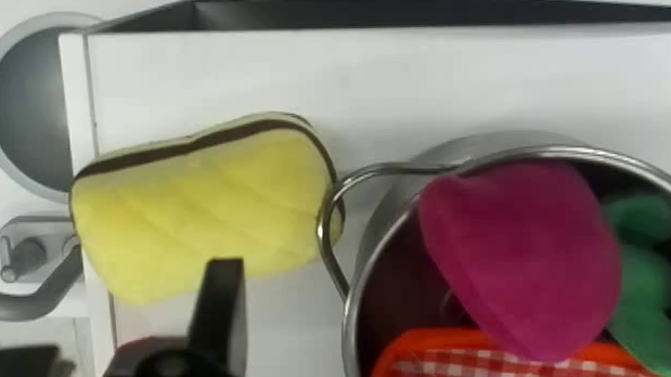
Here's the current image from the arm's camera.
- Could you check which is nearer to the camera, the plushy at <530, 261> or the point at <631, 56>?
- The plushy at <530, 261>.
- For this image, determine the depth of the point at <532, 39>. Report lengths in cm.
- Roughly 27.9 cm.
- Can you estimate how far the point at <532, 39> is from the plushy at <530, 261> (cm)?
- Roughly 9.8 cm.
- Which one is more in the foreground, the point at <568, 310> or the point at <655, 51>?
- The point at <568, 310>.
